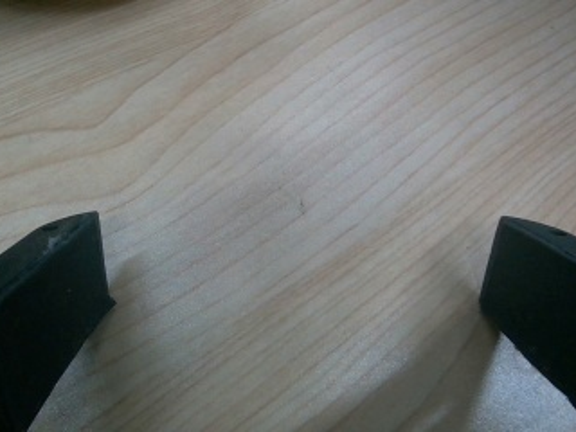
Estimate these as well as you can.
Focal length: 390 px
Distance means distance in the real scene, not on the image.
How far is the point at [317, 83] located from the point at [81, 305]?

A straight line from the point at [317, 83] to the point at [81, 305] would be 9 cm long.

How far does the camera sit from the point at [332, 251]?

The z-distance from the camera to the point at [332, 251] is 10 cm.

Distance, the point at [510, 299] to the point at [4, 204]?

Measured in 3D, the distance from the point at [510, 299] to the point at [4, 204] is 13 cm.

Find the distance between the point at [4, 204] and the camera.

The point at [4, 204] is at a depth of 10 cm.

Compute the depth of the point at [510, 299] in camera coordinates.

From the viewpoint of this photo, the point at [510, 299] is 8 cm away.

